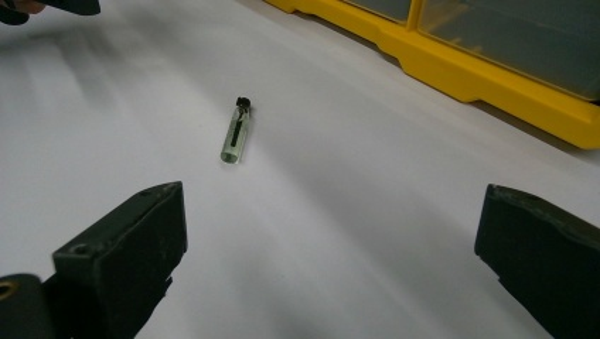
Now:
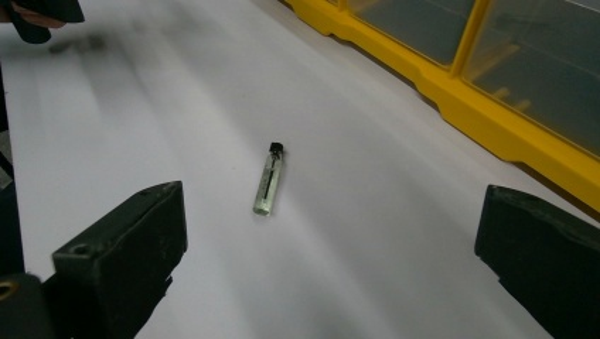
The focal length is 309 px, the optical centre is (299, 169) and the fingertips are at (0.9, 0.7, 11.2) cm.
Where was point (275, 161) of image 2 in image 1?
[242, 114]
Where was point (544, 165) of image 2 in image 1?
[502, 99]
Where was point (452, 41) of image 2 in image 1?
out of view
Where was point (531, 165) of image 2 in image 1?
[489, 102]
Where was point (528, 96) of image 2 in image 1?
[480, 43]
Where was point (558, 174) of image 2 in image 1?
[514, 104]
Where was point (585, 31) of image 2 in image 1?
out of view
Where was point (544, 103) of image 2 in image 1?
[495, 46]
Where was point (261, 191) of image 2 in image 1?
[228, 138]
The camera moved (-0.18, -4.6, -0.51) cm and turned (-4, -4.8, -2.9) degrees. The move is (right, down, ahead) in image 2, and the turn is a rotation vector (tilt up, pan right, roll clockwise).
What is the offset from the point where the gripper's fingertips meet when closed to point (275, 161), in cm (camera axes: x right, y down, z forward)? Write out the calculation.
Match in image 1: (242, 114)
Lens distortion: small
Without the rotation = (242, 114) rotated by (4, 4.8, 2.9) degrees = (271, 90)
Disparity in y = 90 - 161 = -71 px
Pixels from centre = 90 - 169 = -79 px
Depth = (focal length * move down - pixels from centre * move ahead) / disparity = (309 * (-4.6) - (-79) * (-0.51)) / (-71) = (-1421.4 - 40.29) / (-71) = -1461.69 / (-71) = 20.6 cm
Right of the camera = (x - centre x) * depth / focal length = (275 - 299) * 20.6 / 309 = -1.6 cm
Down from the camera = (y - centre y) * depth / focal length = (161 - 169) * 20.6 / 309 = -0.5 cm
From the fingertips = (right, down, depth) - fingertips = (-1.6, -0.5, 20.6) - (0.9, 0.7, 11.2) = (-2.5, -1.2, 9.4) cm
If I closed now, would that point be between the fingertips? no
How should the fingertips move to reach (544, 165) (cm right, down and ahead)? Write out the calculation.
Match in image 1: (502, 99)
Lens distortion: small
Without the rotation = (502, 99) rotated by (4, 4.8, 2.9) degrees = (550, 83)
Disparity in y = 83 - 165 = -82 px
Pixels from centre = 83 - 169 = -86 px
Depth = (focal length * move down - pixels from centre * move ahead) / disparity = (309 * (-4.6) - (-86) * (-0.51)) / (-82) = (-1421.4 - 43.86) / (-82) = -1465.26 / (-82) = 17.9 cm
Right of the camera ~ 14.4 cm
Down from the camera ~ -0.2 cm
From the fingertips = (right, down, depth) - fingertips = (14.4, -0.2, 17.9) - (0.9, 0.7, 11.2) = (13.5, -0.9, 6.7) cm
If I closed now, would that point be between the fingertips? no
